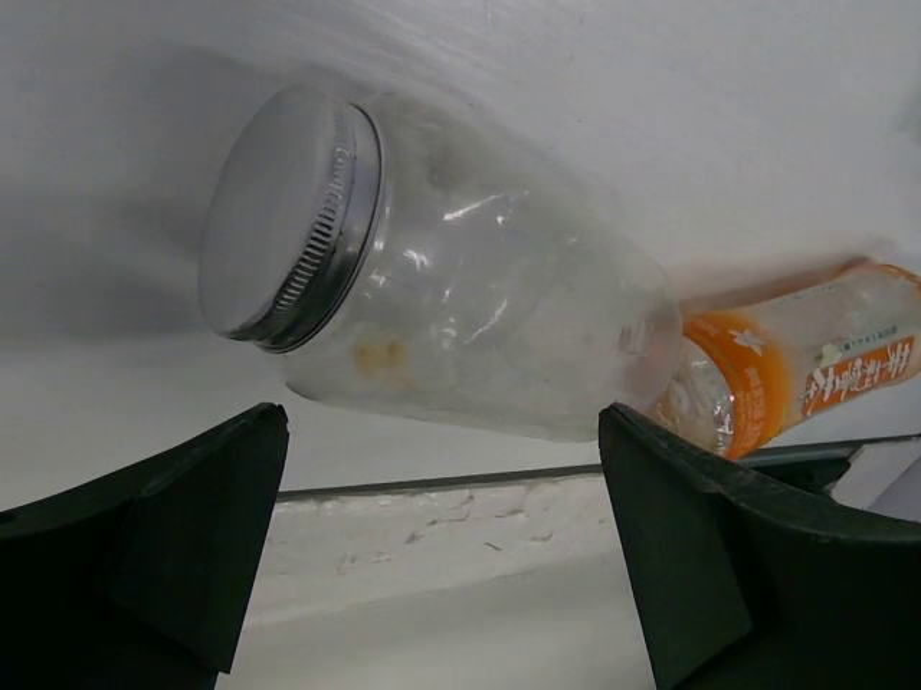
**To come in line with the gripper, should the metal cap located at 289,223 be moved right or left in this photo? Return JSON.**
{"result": "right"}

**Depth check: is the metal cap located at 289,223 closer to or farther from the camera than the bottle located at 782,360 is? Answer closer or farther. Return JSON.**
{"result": "closer"}

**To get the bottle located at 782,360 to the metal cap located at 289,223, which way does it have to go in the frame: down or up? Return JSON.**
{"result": "up"}

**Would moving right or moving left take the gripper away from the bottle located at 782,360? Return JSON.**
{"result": "left"}

